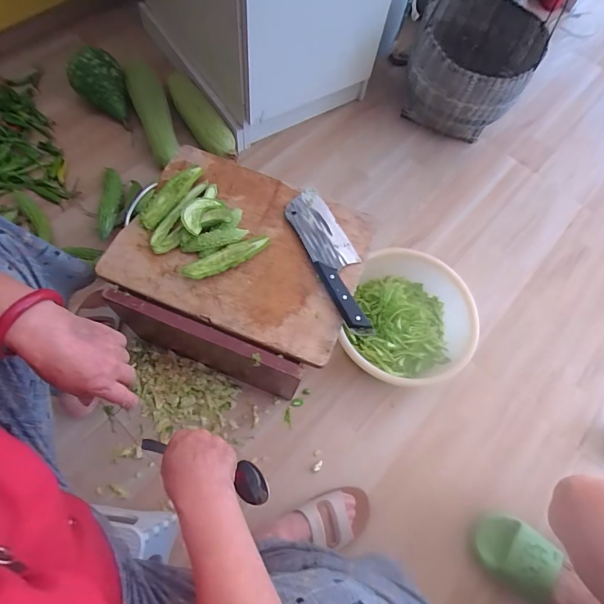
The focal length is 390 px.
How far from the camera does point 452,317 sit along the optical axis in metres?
0.875

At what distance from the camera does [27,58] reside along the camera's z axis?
3.395 feet

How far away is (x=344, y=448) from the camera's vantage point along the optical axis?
0.769m

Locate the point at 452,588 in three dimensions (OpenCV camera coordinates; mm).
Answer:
(264, 503, 686)

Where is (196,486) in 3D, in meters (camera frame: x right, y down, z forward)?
(-0.098, 0.172, 0.364)

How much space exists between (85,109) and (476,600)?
1.389 metres

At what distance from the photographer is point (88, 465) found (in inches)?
27.95

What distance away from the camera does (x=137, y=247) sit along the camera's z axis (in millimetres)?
633

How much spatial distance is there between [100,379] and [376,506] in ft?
1.851

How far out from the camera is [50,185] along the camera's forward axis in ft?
2.951

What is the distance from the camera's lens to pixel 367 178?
104.4cm

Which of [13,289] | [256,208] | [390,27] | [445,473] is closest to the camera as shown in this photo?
[13,289]

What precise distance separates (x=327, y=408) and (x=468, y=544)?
0.352m

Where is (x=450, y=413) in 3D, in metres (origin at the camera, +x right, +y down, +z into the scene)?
(0.305, 0.228, 0.802)

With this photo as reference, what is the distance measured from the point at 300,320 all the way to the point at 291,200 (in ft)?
0.726

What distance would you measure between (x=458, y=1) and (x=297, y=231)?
822mm

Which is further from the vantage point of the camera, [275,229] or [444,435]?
[444,435]

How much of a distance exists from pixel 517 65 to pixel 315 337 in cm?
94.7

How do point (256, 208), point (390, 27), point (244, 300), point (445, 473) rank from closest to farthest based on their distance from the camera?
point (244, 300), point (256, 208), point (445, 473), point (390, 27)

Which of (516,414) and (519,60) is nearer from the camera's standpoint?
(516,414)

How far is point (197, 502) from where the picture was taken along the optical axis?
35.4 centimetres

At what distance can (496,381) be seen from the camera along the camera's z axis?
0.842 m
